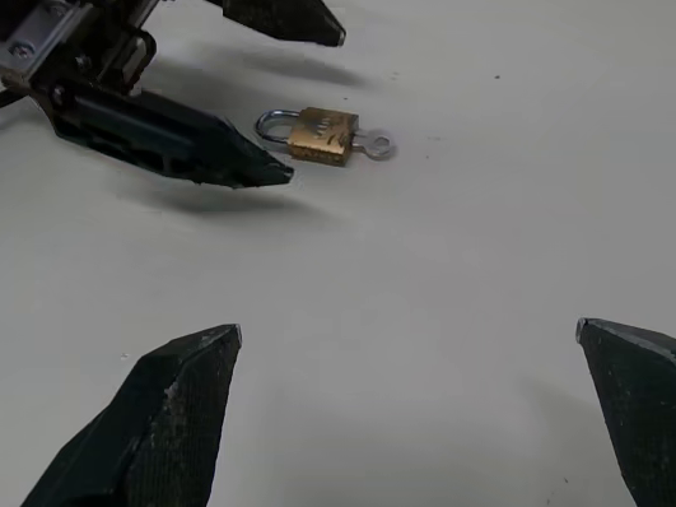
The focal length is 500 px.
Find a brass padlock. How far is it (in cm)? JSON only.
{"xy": [323, 136], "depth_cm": 19.8}
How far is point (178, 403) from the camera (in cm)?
7.2
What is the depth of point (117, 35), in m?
0.173
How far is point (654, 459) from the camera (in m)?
0.076
